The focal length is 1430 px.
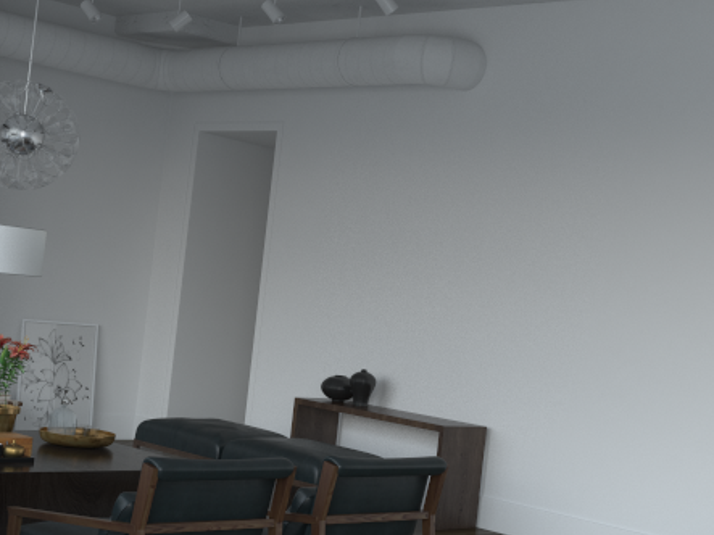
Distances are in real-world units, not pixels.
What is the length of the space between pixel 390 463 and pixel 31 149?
258 cm

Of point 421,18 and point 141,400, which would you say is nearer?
point 421,18

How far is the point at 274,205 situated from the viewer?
10372mm

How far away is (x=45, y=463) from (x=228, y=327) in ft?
15.6

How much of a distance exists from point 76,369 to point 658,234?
4954mm

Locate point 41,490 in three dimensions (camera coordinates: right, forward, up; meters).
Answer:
(-1.39, 6.47, -0.99)

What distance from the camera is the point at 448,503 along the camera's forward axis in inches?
332

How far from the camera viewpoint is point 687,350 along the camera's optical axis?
25.2 feet

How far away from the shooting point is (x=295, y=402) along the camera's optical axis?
936 cm

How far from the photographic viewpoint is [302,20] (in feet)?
33.6

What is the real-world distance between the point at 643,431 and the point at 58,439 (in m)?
3.13

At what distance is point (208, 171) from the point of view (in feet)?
36.8

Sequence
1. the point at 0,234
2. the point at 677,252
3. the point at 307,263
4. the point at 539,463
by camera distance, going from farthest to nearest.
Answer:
1. the point at 307,263
2. the point at 539,463
3. the point at 677,252
4. the point at 0,234

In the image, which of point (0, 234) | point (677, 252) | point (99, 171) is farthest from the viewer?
point (99, 171)

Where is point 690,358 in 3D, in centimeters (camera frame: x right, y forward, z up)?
(181, 766, -50)

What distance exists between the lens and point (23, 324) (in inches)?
419

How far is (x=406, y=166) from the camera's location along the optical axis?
9.41 m

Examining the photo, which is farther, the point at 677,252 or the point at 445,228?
the point at 445,228

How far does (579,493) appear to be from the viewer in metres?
8.13

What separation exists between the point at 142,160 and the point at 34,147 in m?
4.18

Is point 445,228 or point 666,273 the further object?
point 445,228

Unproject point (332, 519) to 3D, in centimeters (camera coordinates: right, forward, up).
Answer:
(-9, 567, -100)

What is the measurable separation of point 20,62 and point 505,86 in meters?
3.77
